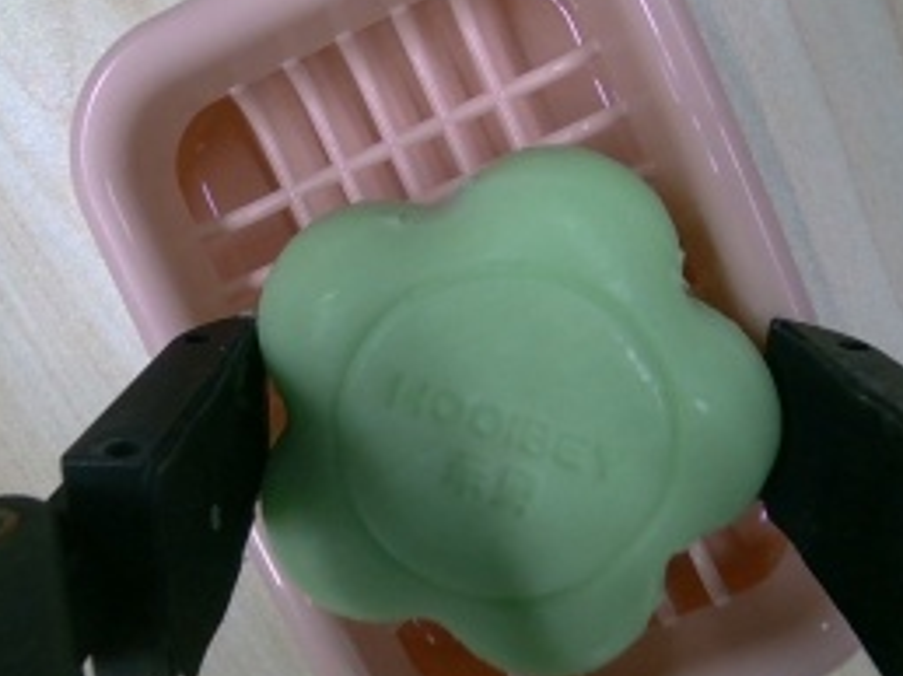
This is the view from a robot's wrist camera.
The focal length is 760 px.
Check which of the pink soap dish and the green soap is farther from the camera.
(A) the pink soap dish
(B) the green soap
A

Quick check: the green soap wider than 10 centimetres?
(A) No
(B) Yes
A

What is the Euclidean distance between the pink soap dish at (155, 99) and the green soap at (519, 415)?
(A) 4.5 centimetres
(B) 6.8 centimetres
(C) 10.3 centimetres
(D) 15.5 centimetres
B

